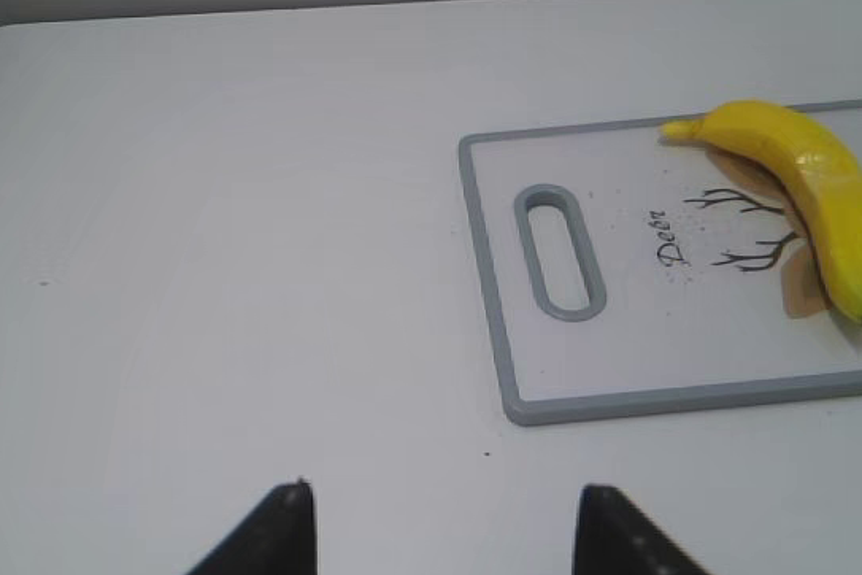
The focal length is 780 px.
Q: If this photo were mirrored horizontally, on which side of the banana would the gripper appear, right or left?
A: right
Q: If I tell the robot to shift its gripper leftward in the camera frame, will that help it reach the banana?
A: no
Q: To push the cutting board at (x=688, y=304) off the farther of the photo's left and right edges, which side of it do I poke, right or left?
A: right
